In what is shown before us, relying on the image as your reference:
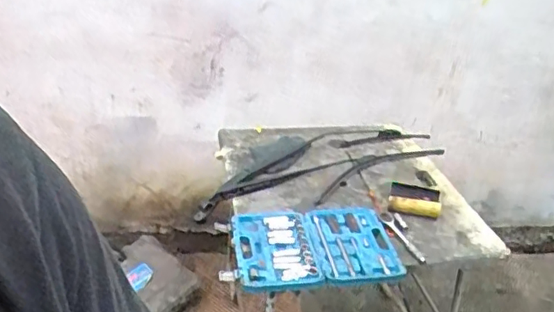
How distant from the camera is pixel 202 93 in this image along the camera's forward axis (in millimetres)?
2160

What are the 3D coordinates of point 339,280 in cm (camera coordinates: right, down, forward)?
(14.5, 28.7, 128.7)

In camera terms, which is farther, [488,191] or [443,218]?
[488,191]

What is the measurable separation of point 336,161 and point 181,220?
917 mm

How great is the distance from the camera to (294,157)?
180.3 cm

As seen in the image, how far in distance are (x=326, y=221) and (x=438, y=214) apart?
0.343 m

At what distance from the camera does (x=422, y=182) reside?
69.41 inches

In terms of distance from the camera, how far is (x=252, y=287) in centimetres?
126.3

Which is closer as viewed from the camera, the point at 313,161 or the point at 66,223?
the point at 66,223

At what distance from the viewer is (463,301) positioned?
2.250 m

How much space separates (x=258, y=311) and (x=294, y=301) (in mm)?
170

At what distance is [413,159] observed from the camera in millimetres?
1857

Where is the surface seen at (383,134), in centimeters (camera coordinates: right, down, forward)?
(38.1, -7.6, 199.1)

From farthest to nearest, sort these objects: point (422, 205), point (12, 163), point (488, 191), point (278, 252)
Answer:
1. point (488, 191)
2. point (422, 205)
3. point (278, 252)
4. point (12, 163)

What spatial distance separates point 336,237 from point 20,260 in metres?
1.244

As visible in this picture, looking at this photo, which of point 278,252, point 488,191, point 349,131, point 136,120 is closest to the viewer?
point 278,252

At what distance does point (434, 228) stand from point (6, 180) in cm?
142.6

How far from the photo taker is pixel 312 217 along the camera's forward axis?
1466 millimetres

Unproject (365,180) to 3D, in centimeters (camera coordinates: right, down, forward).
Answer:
(28.4, 7.9, 178.4)

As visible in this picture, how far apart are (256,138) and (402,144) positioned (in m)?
0.514

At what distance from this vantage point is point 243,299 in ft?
6.675

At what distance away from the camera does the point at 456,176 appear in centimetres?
282.3
